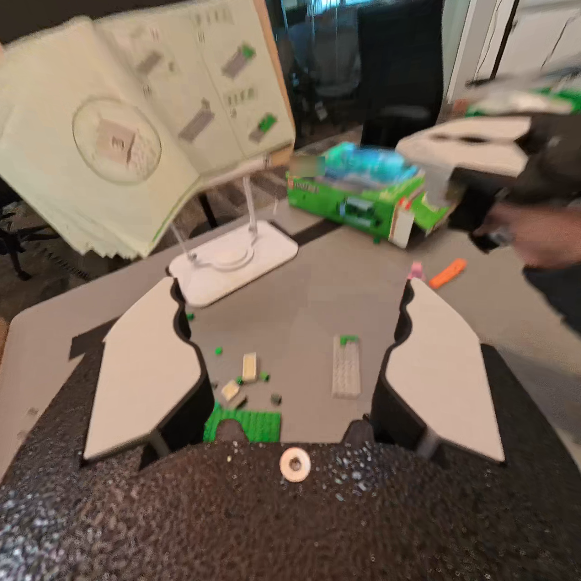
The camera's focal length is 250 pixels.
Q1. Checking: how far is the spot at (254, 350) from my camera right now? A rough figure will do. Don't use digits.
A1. fourteen inches

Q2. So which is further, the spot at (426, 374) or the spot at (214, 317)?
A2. the spot at (214, 317)

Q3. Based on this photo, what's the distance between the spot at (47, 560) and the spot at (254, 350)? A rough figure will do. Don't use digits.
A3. twelve inches

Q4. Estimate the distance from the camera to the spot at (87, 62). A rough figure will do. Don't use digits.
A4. ten inches

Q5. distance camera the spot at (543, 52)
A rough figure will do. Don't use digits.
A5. one hundred ten inches

